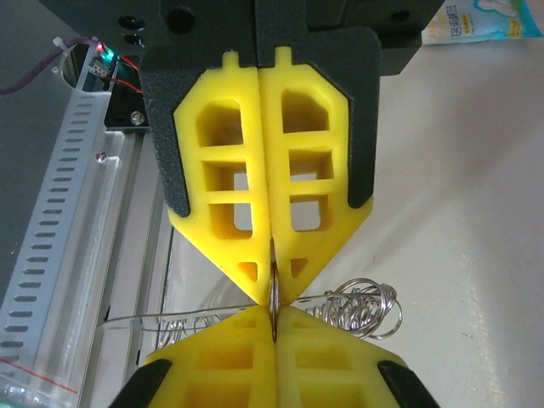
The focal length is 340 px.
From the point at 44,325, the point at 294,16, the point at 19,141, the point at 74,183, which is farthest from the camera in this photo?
the point at 19,141

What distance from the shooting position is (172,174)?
81mm

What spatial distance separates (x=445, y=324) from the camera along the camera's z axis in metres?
0.244

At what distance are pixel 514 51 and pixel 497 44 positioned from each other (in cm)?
1.8

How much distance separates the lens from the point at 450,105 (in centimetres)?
32.5

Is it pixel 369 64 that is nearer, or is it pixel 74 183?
pixel 369 64

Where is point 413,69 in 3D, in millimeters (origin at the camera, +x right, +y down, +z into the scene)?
(150, -141, 347)

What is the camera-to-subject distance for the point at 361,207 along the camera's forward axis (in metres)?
0.083

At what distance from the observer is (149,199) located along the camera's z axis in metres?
0.298

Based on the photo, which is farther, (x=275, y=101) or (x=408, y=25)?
(x=408, y=25)

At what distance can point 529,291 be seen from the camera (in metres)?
0.250

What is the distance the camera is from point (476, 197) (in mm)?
284

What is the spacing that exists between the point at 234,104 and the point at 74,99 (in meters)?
0.350

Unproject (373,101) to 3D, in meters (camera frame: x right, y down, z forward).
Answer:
(0.023, -0.023, 0.074)

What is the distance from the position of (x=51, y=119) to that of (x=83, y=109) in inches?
1.33

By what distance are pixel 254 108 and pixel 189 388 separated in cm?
5.8

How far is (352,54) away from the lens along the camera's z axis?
7.2 centimetres

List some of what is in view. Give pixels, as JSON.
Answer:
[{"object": "keyring", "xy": [274, 303]}]
